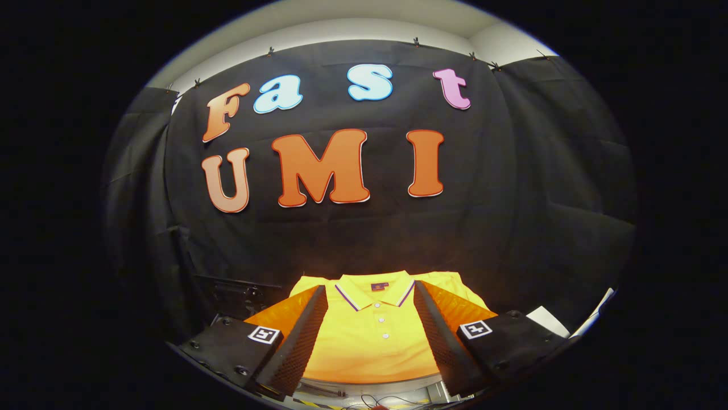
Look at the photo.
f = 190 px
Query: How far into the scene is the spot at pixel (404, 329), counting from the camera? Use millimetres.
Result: The depth is 262 mm.
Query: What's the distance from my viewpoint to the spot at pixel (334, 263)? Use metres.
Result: About 0.809 m.
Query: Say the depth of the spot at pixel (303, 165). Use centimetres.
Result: About 67.7 cm.
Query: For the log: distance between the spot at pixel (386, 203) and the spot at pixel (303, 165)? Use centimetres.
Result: About 38.0 cm.
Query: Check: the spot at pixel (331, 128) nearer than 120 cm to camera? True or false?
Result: true
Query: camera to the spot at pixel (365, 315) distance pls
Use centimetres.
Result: 30.6 cm, roughly.
